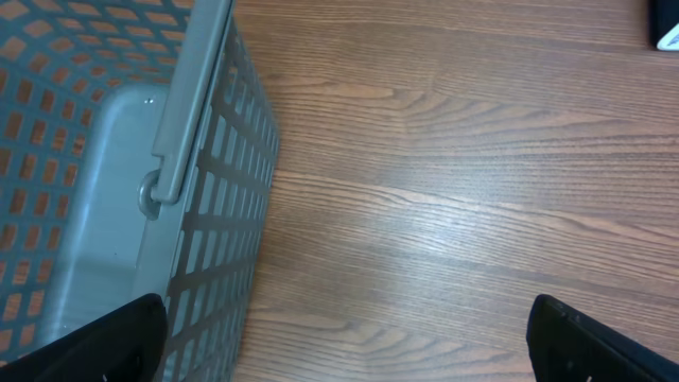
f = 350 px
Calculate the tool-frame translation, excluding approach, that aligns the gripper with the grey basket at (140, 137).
10.2 inches to the left / 2.3 inches down
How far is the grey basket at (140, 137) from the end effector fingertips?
17.5 inches
